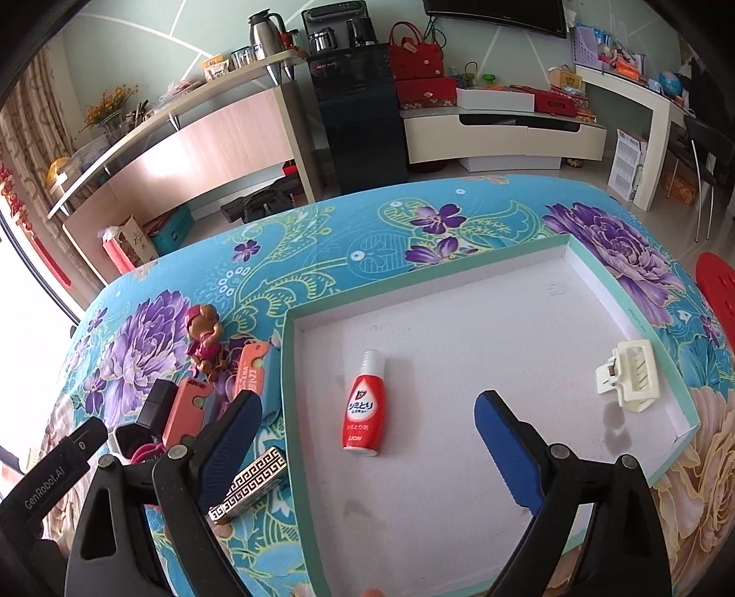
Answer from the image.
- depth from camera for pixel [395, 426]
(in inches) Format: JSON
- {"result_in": 7.1}
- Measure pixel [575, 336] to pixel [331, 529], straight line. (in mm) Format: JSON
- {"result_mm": 236}
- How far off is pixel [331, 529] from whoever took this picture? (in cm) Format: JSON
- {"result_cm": 14.2}
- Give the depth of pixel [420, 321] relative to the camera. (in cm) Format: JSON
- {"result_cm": 23.1}
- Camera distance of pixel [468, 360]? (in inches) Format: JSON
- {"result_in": 7.9}
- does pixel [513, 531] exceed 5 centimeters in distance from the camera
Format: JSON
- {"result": true}
